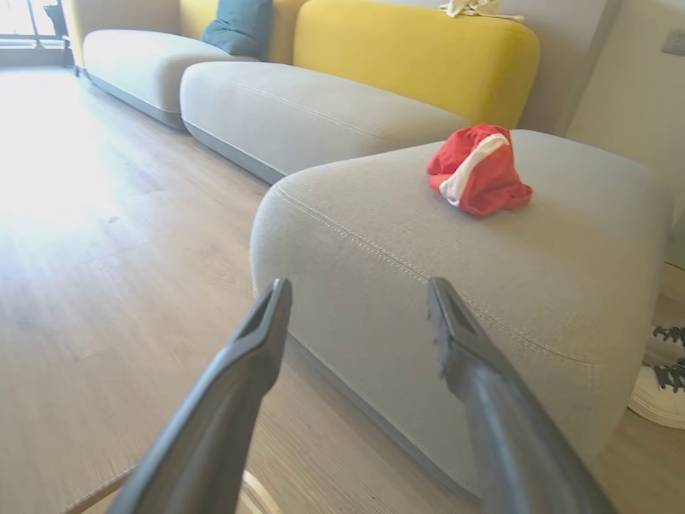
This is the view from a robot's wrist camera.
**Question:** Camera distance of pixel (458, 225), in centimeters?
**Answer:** 44.9 cm.

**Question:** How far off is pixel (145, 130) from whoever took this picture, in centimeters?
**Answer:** 161.4 cm.

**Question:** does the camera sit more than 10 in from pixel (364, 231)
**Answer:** Yes.

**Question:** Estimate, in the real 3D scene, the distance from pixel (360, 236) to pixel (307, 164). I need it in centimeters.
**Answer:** 68.1 cm.

